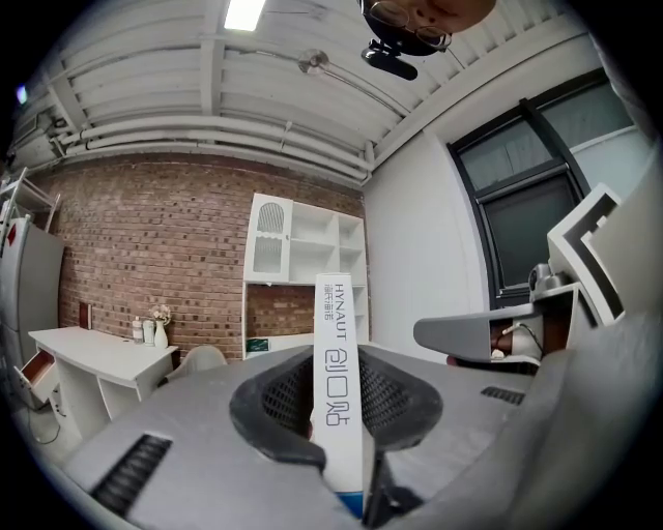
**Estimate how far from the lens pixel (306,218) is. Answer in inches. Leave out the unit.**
57.1

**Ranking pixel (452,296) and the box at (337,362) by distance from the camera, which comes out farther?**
pixel (452,296)

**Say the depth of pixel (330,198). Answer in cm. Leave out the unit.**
178.5

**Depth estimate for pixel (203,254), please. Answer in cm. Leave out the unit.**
107.0

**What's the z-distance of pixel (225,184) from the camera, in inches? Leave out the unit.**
48.3

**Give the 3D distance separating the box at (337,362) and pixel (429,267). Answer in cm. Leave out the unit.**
134.8

